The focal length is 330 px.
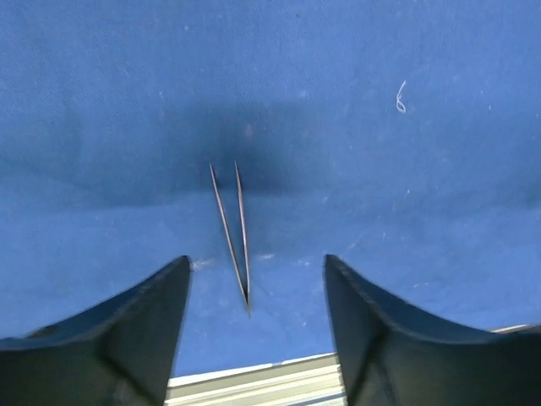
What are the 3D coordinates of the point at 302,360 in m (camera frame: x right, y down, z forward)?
(0.025, 0.146, 0.310)

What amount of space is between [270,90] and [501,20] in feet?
0.383

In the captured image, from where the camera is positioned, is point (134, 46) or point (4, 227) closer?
point (134, 46)

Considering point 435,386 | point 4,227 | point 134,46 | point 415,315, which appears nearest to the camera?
point 435,386

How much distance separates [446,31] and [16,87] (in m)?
0.192

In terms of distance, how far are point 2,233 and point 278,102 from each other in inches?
6.19

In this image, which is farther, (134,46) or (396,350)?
(134,46)

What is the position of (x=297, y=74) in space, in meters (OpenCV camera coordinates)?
(0.010, -0.061, 0.152)

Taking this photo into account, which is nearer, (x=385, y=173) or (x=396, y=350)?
(x=396, y=350)

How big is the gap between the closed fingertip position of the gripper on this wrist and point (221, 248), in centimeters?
6.0

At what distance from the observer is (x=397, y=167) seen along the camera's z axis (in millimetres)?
191

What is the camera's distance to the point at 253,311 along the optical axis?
0.248m

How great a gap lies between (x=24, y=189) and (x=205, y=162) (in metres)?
0.088

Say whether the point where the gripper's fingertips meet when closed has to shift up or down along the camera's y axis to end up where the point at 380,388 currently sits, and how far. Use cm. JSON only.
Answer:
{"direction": "down", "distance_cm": 1.7}

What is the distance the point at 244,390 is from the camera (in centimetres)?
31.5

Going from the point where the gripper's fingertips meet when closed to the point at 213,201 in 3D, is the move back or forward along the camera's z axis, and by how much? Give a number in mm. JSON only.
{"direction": "forward", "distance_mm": 34}

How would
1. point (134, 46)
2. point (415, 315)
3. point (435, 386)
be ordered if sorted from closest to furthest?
1. point (435, 386)
2. point (415, 315)
3. point (134, 46)

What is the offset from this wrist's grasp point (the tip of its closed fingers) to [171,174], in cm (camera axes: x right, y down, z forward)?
(-4.5, -4.0, 2.0)

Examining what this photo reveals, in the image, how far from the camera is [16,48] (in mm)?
126

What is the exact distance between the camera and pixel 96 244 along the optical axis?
185 millimetres

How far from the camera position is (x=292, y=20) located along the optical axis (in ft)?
0.456

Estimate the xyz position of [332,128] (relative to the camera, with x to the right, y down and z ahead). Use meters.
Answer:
(0.029, -0.039, 0.169)

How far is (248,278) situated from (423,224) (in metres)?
0.126

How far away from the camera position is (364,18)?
144 millimetres

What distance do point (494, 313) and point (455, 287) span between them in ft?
0.271

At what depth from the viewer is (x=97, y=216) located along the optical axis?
0.573 feet

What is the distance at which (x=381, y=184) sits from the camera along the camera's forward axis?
0.642 ft
